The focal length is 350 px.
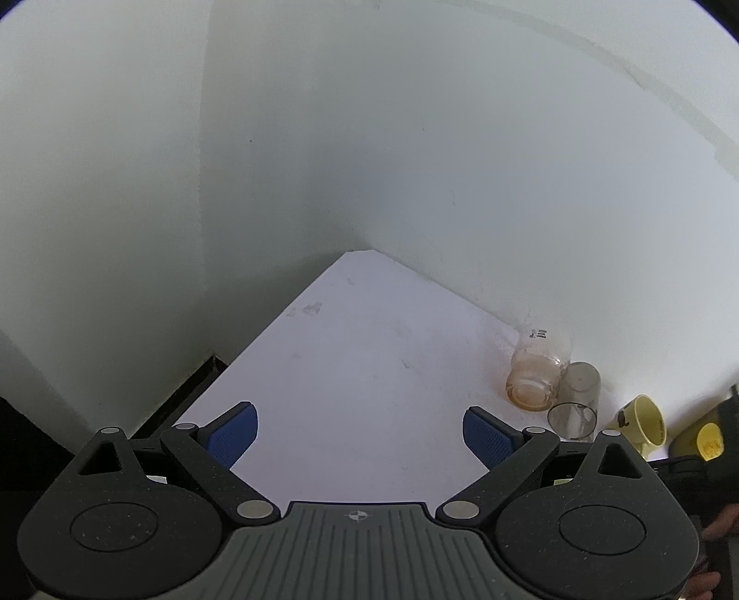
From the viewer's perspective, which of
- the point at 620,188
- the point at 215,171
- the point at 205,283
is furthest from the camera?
the point at 205,283

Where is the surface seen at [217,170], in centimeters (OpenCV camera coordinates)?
(-31.4, -33.6, 64.2)

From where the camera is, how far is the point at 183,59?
0.437 meters

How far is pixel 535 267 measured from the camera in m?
0.471

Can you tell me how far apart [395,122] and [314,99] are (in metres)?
0.144

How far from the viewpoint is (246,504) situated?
0.061 metres

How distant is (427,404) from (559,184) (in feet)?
1.117

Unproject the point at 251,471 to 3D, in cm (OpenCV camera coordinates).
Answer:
(-11.2, 14.4, 31.1)

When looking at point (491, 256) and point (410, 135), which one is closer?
point (410, 135)

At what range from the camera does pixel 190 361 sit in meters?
1.026

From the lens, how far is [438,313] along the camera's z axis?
0.518 m

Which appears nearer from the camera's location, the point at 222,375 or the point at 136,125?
the point at 222,375

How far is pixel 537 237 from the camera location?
444 mm

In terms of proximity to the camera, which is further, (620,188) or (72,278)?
(72,278)

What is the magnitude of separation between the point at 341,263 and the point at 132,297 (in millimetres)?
539

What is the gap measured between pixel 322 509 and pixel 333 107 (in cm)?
54.9

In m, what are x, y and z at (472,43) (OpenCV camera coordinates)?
(0.140, -0.365, 0.318)

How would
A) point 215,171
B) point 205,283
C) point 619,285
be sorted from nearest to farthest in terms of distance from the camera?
point 619,285 → point 215,171 → point 205,283

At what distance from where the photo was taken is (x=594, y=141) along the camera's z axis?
32.3 cm

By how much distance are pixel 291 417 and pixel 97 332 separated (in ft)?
2.026

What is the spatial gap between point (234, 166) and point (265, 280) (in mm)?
276

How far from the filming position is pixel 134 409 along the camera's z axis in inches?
34.72

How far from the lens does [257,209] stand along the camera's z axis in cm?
66.0
